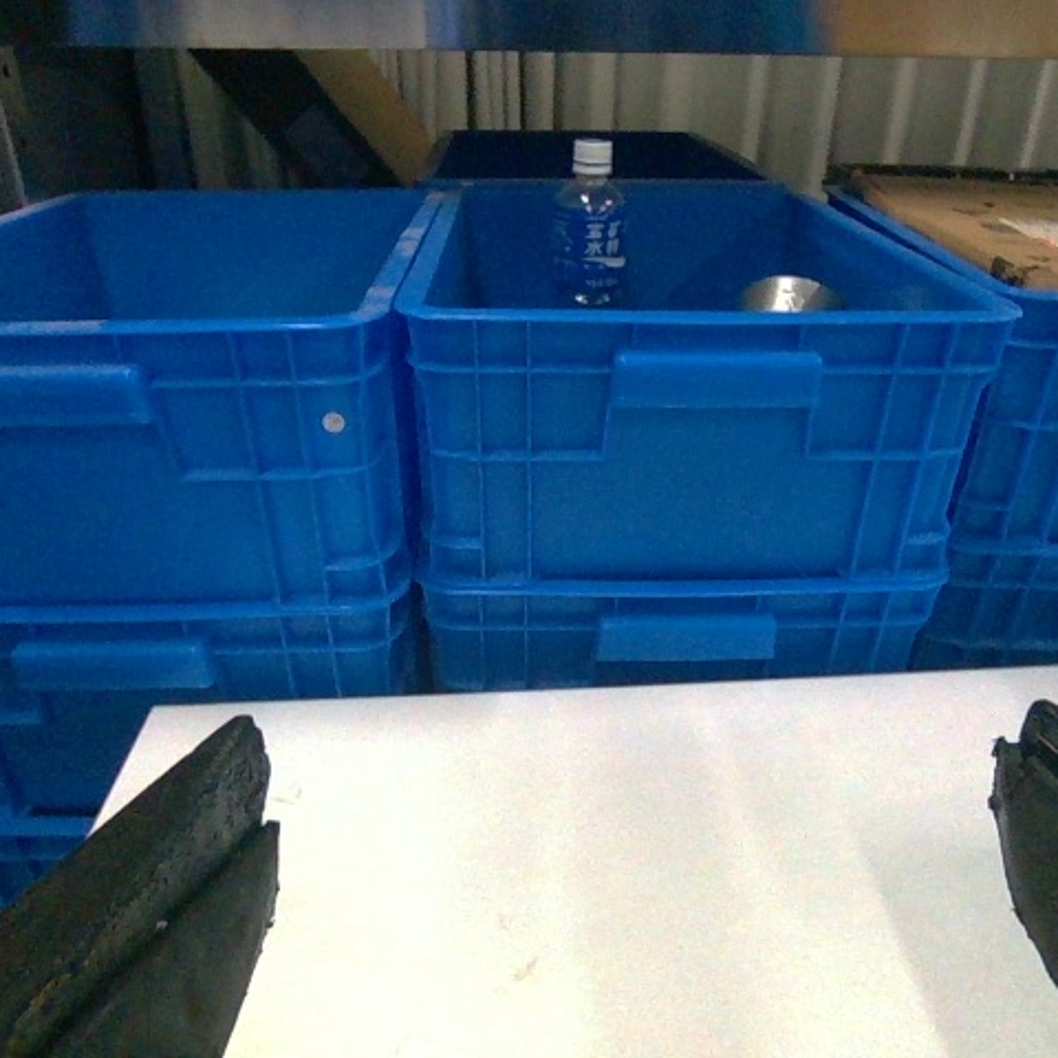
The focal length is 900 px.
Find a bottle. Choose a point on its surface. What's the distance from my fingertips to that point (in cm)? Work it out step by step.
Where the fingertips would meet: pixel (637, 755), depth ≈ 10.0 cm
Bottle: pixel (589, 219), depth ≈ 71.1 cm
Forward = object depth - fingertip depth = 71.1 - 10.0 = 61.1 cm
Right of the fingertips ≈ 1.5 cm
Down from the fingertips ≈ -29.1 cm
Straight-line distance = sqrt(forward^2 + right^2 + down^2) = sqrt(61.1^2 + 1.5^2 + (-29.1)^2) = 67.7 cm
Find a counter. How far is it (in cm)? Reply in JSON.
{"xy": [611, 860], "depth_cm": 40.9}
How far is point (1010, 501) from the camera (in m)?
0.54
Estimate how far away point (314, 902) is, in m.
0.39
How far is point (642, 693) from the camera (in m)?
0.51
